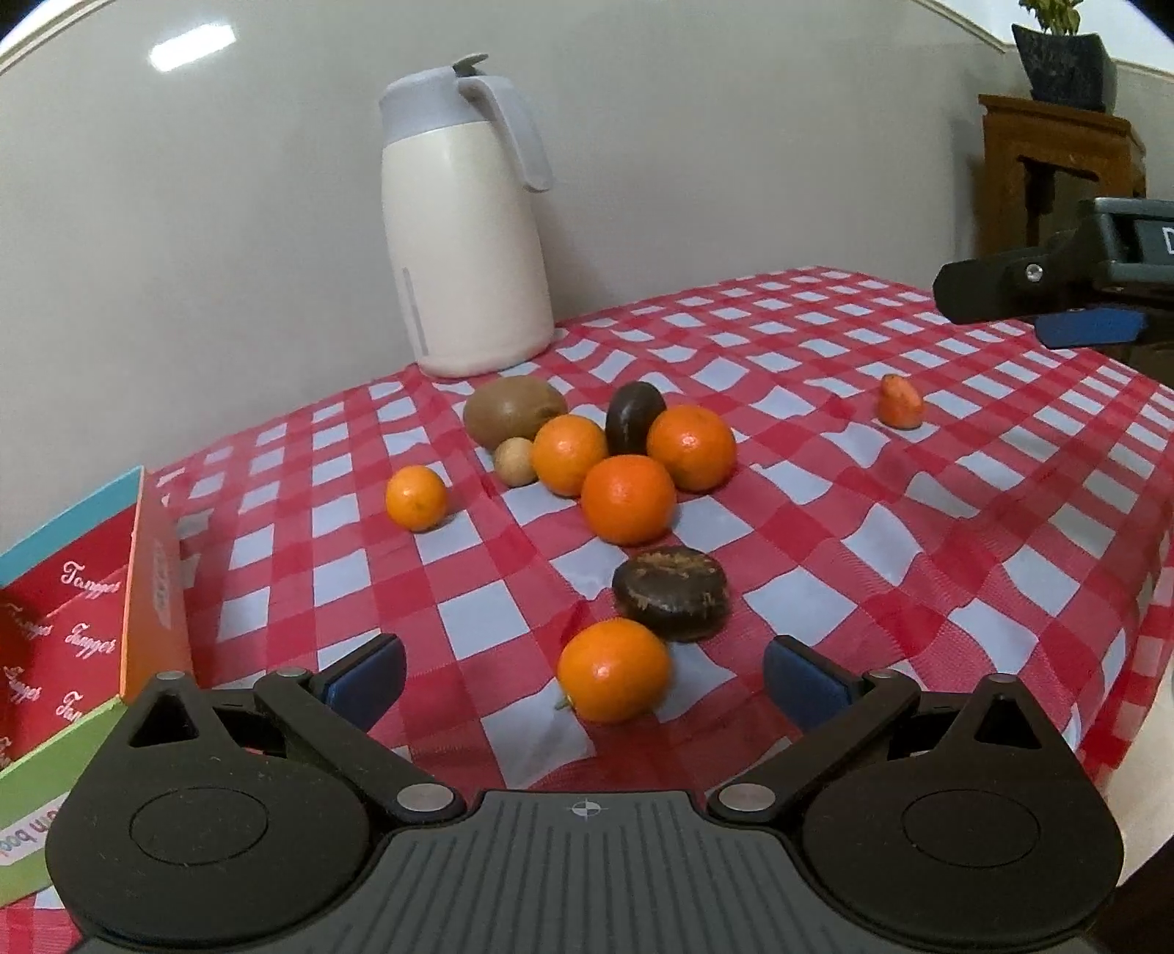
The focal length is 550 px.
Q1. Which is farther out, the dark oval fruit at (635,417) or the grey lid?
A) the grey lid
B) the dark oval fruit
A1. A

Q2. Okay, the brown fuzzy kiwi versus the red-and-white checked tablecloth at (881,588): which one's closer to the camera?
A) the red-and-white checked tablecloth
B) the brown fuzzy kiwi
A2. A

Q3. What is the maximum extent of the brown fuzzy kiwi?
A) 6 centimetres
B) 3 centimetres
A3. A

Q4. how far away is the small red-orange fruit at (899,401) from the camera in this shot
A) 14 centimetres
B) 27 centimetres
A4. B

